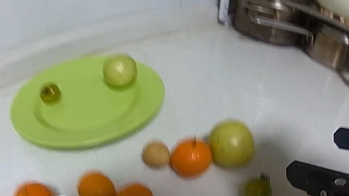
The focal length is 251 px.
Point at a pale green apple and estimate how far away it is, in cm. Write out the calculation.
Location: (120, 71)
Edges: (102, 71), (137, 71)
Size in the image = 137 - 102 = 35 px
True size ≈ 5.0 cm
Distance = focal length · true size / size in the image = 251 · 5.0 / 35 = 35.9 cm
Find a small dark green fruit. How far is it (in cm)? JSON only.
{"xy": [50, 93], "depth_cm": 33.2}
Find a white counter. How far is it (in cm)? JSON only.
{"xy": [197, 85], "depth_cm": 39.2}
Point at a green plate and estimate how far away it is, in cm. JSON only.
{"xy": [79, 134], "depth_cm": 28.8}
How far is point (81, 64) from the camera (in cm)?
40.9
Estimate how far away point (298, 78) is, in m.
0.426
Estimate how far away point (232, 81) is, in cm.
40.4
